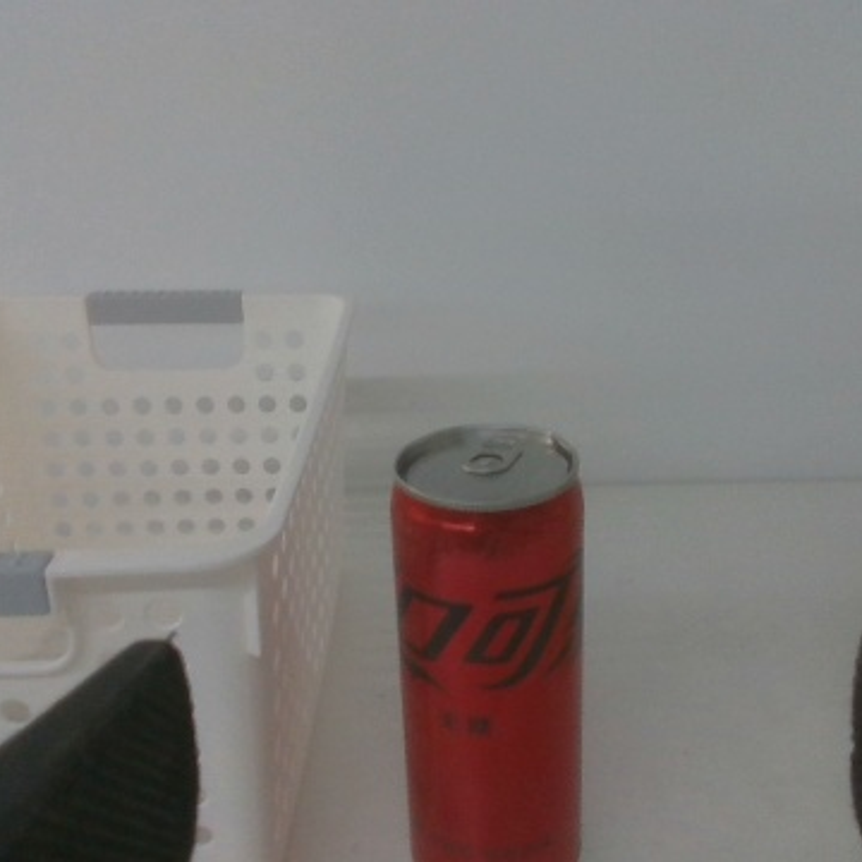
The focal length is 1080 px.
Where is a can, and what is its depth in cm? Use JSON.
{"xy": [487, 635], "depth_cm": 29.2}
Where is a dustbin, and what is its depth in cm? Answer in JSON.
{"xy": [8, 480], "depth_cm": 51.4}
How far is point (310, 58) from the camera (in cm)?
54.8
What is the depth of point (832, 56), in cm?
55.5
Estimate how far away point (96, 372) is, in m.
0.513
